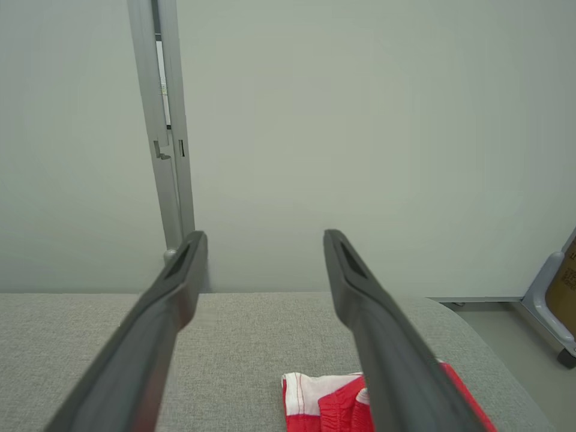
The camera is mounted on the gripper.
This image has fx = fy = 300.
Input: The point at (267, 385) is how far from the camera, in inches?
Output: 11.1 in
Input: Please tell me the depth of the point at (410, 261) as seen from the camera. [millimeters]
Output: 740 mm
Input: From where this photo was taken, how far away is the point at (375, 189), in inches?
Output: 24.2 in
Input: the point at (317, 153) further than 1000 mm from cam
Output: no
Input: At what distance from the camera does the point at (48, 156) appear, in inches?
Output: 19.4 in
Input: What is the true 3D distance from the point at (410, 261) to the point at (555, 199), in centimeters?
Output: 33.5 cm
